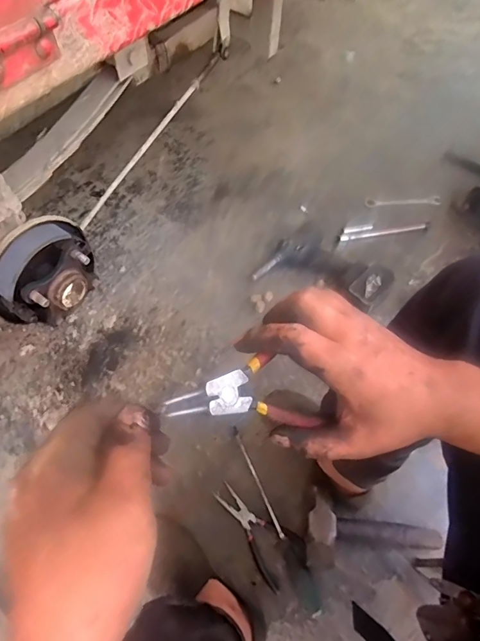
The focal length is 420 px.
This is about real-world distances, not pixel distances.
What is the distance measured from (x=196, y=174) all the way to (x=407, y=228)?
581mm

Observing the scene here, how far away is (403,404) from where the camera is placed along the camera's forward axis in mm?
294

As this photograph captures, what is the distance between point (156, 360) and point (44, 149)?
17.11 inches

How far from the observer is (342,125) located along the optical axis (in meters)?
1.372

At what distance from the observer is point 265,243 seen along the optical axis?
104.6 cm

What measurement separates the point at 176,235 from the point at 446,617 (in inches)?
35.27

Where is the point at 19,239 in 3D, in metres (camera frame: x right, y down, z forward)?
(-0.300, -0.110, 0.570)

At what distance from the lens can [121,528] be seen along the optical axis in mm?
198

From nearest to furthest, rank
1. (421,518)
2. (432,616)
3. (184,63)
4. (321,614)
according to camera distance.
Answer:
(432,616) → (321,614) → (421,518) → (184,63)

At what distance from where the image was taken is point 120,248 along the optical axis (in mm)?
1006

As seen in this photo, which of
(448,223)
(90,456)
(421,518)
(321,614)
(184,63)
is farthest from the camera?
(184,63)

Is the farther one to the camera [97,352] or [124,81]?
[97,352]

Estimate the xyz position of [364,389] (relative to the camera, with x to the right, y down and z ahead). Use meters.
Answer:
(0.084, 0.047, 0.285)

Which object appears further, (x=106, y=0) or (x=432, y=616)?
(x=432, y=616)

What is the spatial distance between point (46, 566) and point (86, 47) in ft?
1.406

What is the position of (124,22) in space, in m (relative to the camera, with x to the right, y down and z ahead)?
(-0.115, -0.299, 0.420)

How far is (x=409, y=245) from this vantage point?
101.9 cm

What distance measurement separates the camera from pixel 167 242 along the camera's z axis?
104.5 centimetres

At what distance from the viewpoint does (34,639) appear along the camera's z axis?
0.177m

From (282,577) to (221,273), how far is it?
0.639m

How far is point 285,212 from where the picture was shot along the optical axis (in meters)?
1.082

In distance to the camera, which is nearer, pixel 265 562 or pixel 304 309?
pixel 304 309

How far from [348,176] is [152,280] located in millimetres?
839
